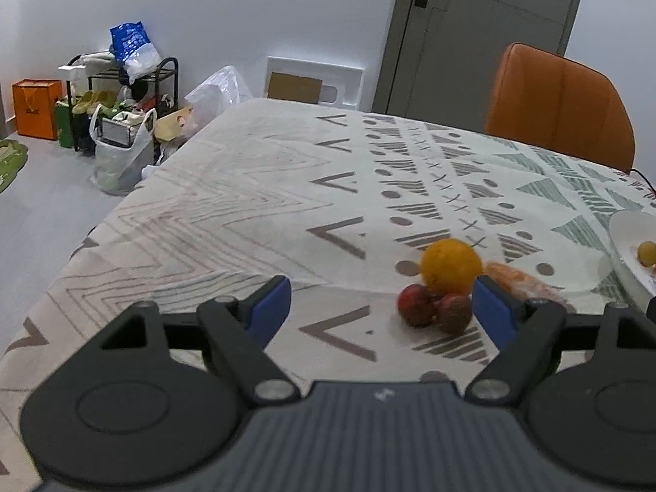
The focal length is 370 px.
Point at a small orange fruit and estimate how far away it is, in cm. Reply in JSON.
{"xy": [451, 266], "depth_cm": 22.7}
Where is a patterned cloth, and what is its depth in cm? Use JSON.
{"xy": [330, 199], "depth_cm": 31.2}
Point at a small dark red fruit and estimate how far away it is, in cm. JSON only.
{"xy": [415, 300], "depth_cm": 21.3}
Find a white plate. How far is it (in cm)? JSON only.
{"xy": [630, 226], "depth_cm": 33.8}
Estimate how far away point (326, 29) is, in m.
1.54
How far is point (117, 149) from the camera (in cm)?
123.4
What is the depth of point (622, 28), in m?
1.19
